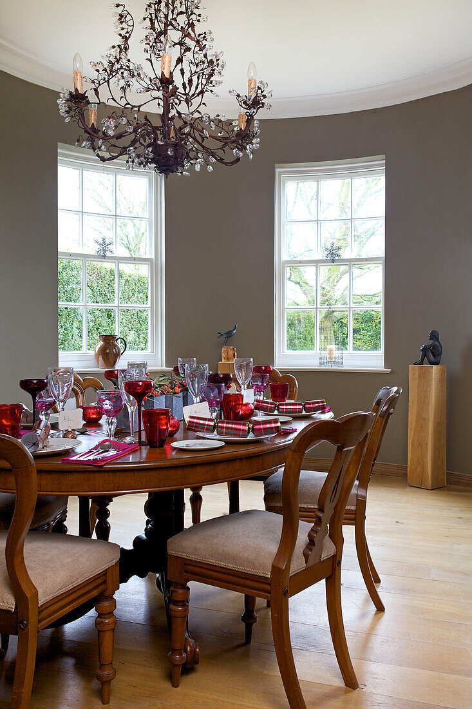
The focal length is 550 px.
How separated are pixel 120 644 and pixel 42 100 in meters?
3.89

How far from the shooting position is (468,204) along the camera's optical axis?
168 inches

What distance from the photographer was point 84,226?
181 inches

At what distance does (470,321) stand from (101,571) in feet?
11.7

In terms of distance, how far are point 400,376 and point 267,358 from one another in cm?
113

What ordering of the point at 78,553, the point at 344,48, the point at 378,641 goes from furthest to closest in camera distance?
the point at 344,48 → the point at 378,641 → the point at 78,553

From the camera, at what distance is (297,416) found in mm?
2441

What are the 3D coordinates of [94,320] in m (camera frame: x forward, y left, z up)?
(4.66, 1.20, 0.29)

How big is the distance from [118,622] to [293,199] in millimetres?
3810

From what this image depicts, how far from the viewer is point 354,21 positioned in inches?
141

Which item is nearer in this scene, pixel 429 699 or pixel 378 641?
pixel 429 699

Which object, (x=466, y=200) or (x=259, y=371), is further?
(x=466, y=200)

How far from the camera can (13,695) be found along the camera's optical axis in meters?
1.37

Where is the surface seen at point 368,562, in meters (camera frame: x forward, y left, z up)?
(2.36, -0.57, -0.89)

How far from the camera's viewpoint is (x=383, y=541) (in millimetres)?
3041

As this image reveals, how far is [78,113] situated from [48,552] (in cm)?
197

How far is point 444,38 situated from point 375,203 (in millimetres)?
1313

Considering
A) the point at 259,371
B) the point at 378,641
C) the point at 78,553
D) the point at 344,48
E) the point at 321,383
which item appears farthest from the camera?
the point at 321,383

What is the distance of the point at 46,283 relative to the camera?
426 centimetres

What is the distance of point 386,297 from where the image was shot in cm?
461

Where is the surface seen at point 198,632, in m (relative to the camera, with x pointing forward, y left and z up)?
(2.09, 0.15, -1.06)

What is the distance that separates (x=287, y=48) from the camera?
3.90 meters
